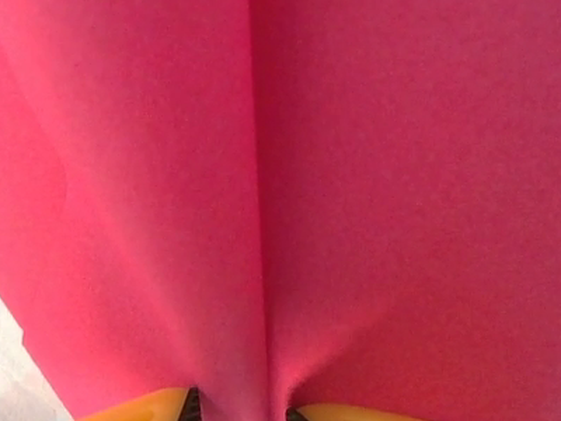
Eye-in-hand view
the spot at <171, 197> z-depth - 7 cm
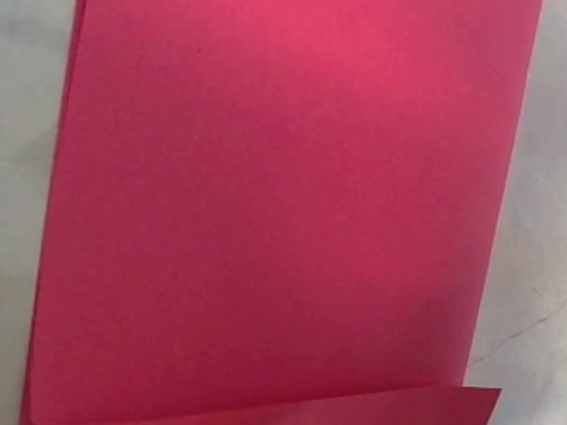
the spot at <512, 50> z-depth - 15 cm
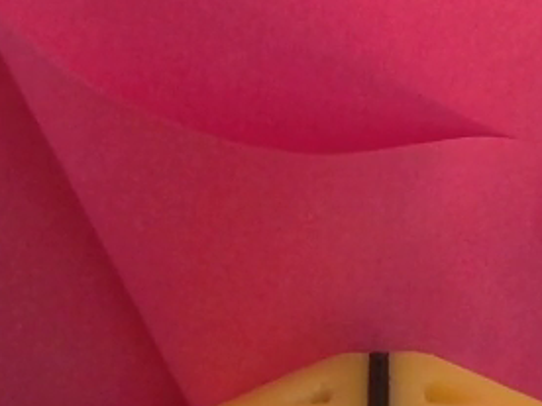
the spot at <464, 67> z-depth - 9 cm
